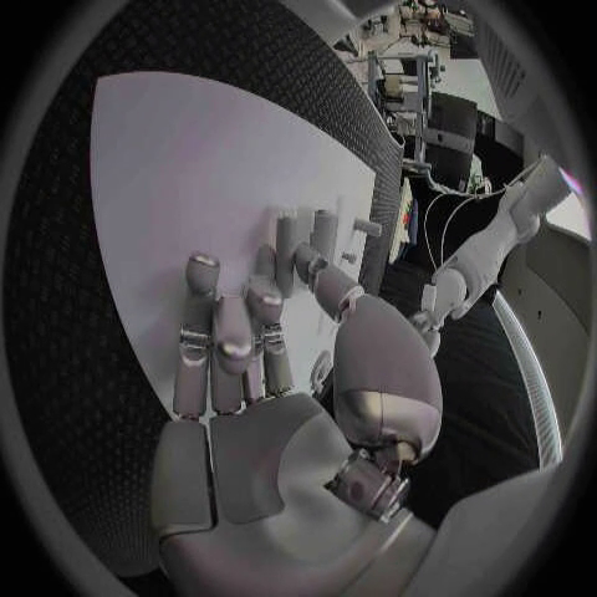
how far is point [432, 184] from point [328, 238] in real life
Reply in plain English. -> About 120.5cm, straight-line.
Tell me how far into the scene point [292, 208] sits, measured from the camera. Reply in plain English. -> The depth is 14.3cm.
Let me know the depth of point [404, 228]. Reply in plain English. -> It's roughly 126.4cm from the lens.
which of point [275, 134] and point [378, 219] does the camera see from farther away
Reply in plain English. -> Point [378, 219].
